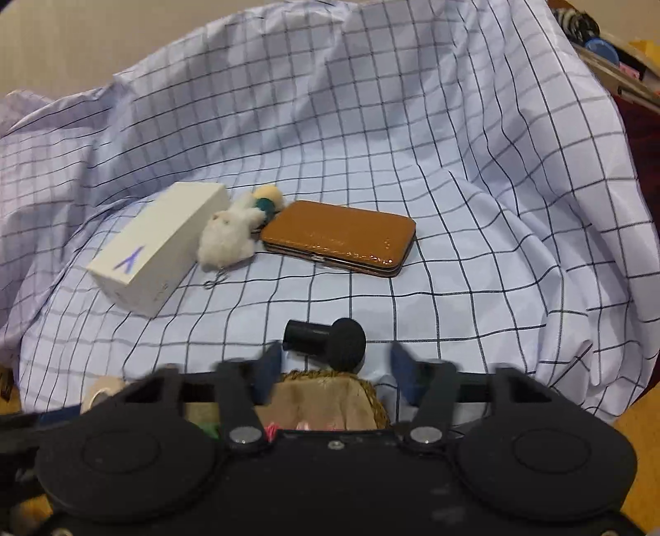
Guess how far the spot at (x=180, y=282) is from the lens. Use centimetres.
30.6 centimetres or so.
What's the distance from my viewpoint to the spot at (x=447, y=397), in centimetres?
Roughly 7.0 centimetres.
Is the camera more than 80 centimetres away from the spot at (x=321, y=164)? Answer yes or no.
No.
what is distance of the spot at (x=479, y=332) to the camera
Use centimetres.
About 22.9 centimetres.
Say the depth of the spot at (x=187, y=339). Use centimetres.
That's 23.9 centimetres.
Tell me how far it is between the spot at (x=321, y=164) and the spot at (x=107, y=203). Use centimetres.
That's roughly 40.8 centimetres.
